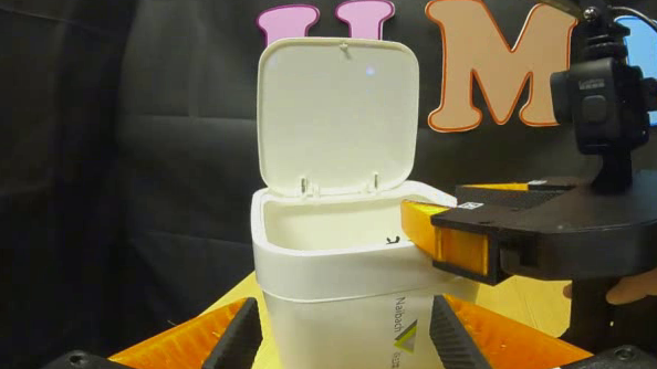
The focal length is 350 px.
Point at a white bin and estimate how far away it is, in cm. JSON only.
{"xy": [351, 284], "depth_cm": 22.6}
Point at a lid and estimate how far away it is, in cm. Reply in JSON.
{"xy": [335, 93], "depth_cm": 39.2}
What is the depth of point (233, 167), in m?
0.798
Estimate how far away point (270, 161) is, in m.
0.383
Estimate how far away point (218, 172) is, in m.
0.807
